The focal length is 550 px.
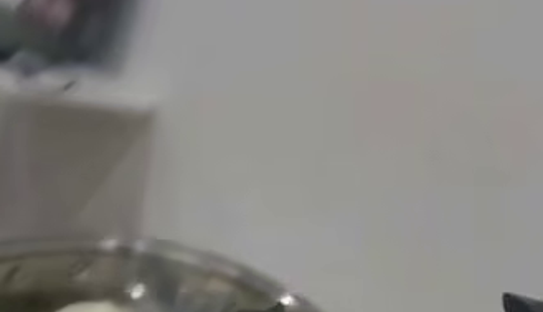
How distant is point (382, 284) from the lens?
2.059 ft

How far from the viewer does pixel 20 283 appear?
0.439 meters

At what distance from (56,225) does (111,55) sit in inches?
14.69

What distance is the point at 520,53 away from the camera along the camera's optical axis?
1.737ft

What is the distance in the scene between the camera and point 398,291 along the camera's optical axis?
0.610 metres

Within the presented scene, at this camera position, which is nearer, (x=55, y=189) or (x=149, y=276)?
(x=149, y=276)

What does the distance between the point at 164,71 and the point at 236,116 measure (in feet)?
0.692

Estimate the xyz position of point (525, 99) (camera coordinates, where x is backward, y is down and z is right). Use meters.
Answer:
(-0.523, -0.059, 0.259)

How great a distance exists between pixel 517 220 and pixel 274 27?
451mm

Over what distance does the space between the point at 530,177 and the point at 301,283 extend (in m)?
0.336

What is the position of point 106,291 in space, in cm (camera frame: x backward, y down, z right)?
(-48.1, 11.4, -13.5)

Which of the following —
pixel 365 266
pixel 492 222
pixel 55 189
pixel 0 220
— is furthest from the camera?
pixel 0 220

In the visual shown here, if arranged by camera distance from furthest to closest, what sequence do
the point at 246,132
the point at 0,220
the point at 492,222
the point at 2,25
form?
the point at 0,220
the point at 2,25
the point at 246,132
the point at 492,222

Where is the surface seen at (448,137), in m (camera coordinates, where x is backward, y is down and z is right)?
(-0.587, -0.021, 0.198)

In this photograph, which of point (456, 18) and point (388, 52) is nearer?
point (456, 18)

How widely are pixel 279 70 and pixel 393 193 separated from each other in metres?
0.265

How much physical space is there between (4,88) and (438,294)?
65.3 cm

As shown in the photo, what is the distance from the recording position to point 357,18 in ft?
2.294

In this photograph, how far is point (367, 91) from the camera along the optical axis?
67.5 centimetres

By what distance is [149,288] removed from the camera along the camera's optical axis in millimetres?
490

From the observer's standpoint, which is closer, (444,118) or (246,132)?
(444,118)

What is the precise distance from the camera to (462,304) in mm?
548

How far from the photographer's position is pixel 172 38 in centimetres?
98.2
